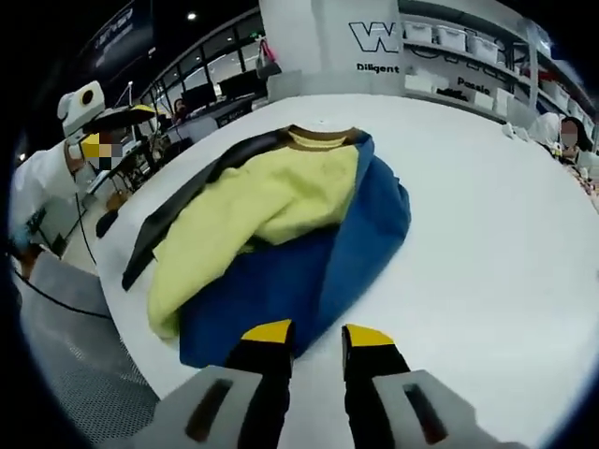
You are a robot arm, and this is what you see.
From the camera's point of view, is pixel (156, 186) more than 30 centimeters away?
yep

